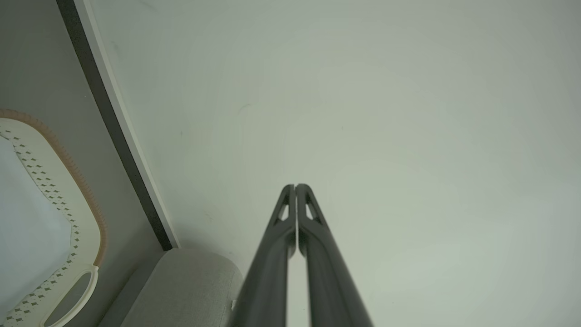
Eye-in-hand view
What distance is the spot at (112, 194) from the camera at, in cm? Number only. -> 59.6
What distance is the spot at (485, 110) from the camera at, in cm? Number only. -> 52.3
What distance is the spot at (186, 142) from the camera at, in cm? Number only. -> 59.5
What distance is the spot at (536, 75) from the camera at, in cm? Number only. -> 47.2
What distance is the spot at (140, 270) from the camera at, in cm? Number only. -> 63.7
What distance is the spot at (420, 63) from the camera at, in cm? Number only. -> 47.7
